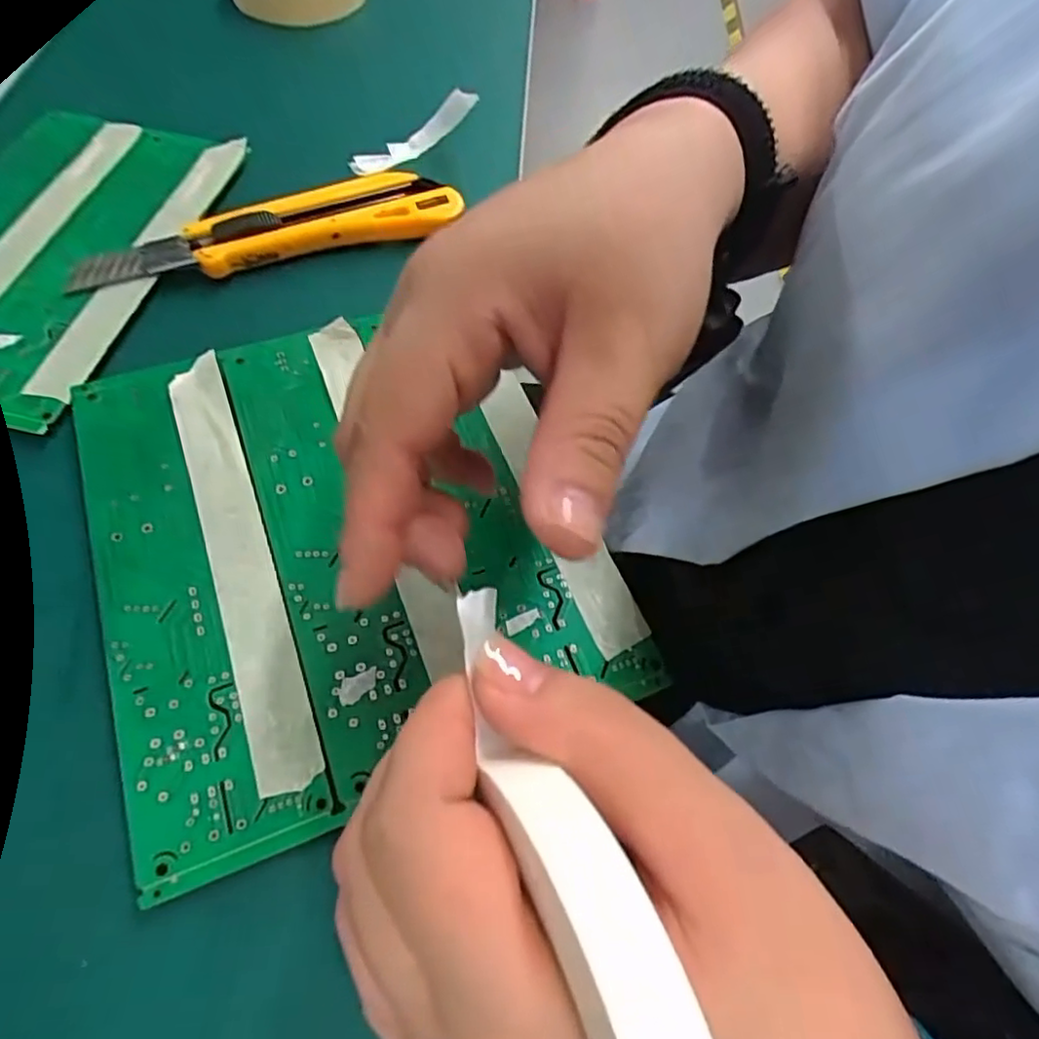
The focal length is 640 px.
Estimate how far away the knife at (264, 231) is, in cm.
30.4
